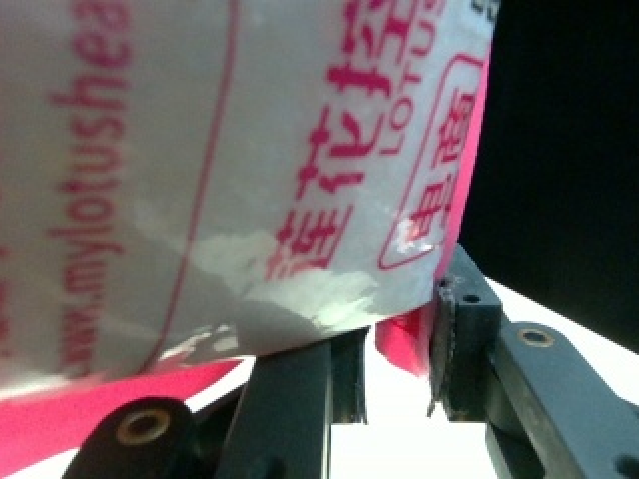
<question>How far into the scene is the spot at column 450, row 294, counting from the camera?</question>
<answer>77mm</answer>
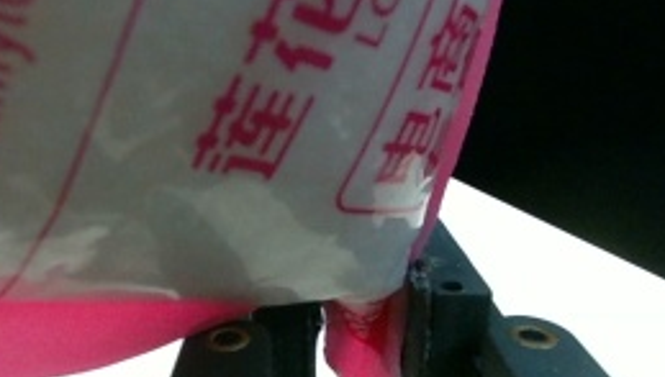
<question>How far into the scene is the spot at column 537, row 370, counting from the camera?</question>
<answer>65mm</answer>
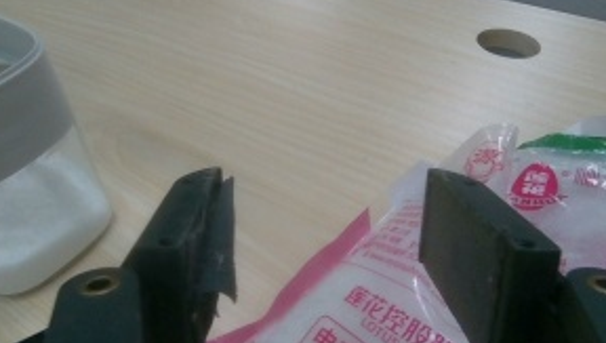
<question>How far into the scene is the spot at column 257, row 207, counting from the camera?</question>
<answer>256mm</answer>
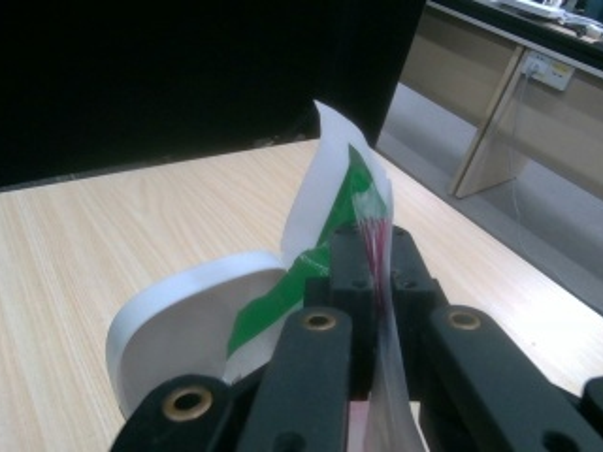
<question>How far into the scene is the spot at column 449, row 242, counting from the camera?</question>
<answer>490mm</answer>
